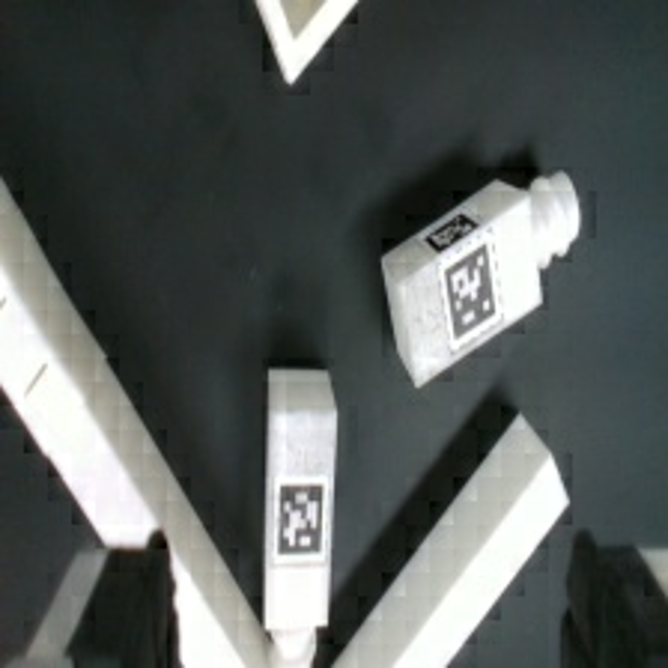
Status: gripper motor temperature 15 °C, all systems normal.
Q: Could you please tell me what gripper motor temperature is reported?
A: The reported gripper motor temperature is 15 °C.
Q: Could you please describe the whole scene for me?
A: Several white parts lie on a dark surface, seen from above. One short block has a threaded end, and some of the parts carry black-and-white printed markers. Dark gripper fingers are partly visible at the lower left and lower right edges.
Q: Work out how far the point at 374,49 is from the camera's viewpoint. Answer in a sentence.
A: From the lens, the point at 374,49 is about 21.5 cm away.
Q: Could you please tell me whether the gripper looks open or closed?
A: It looks open.
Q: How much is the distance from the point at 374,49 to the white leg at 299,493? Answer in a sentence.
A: The real-world distance between the point at 374,49 and the white leg at 299,493 is approximately 11.8 cm.
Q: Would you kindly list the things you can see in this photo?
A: White bar-shaped parts, printed square markers, dark gripper fingers, dark surface.
